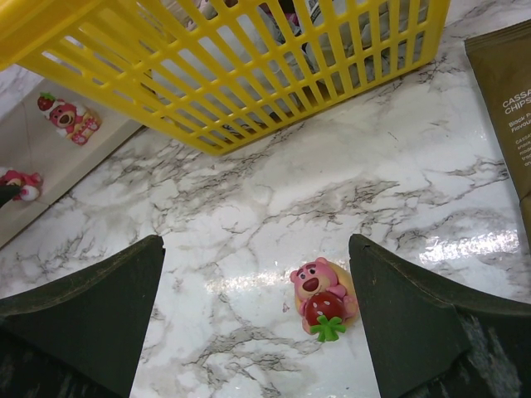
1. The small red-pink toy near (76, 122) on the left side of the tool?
yes
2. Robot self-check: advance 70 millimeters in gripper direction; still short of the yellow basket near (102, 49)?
yes
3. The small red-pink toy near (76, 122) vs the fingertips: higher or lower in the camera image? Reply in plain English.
In the camera image, the small red-pink toy near (76, 122) appears higher than the fingertips.
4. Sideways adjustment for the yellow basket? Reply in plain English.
Maybe 97 millimeters left.
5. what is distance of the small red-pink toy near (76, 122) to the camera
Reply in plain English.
Looks like 444 millimeters.
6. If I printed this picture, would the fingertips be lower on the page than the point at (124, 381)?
No.
